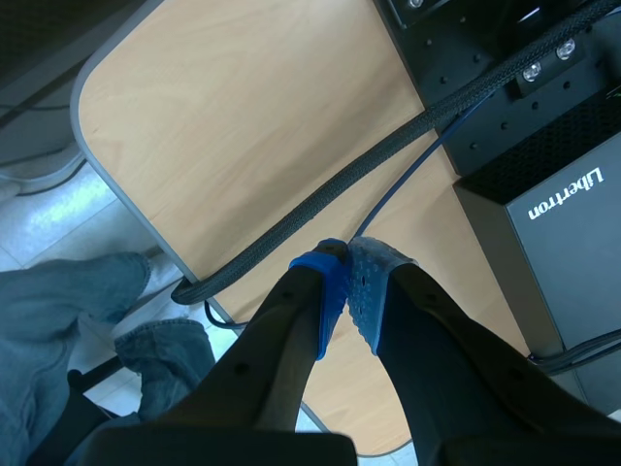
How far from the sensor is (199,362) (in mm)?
855

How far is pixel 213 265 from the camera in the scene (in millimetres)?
317

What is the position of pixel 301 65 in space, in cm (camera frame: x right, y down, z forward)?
(-0.9, -12.7, 27.7)

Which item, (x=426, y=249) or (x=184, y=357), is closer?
(x=426, y=249)

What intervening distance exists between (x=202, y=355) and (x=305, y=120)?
2.382 ft

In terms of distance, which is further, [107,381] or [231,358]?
[107,381]

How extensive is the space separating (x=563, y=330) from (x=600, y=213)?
9.6 centimetres

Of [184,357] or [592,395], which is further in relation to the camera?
[184,357]

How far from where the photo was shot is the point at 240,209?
305mm

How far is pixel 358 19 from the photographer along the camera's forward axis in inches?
10.77

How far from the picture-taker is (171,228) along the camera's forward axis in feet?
0.994

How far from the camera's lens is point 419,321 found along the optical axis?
0.087 m

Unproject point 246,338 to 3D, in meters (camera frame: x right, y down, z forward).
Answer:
(-0.013, 0.020, 0.076)

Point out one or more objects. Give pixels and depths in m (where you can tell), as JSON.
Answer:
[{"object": "cable", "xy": [320, 200]}, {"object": "wooden desk", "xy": [224, 126], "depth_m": 0.283}, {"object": "black box", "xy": [563, 224], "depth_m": 0.267}]

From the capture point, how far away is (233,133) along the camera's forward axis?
28.6 centimetres

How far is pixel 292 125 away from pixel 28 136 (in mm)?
521

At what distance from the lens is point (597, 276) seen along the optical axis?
0.286 metres

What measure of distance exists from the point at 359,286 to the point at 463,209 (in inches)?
9.51
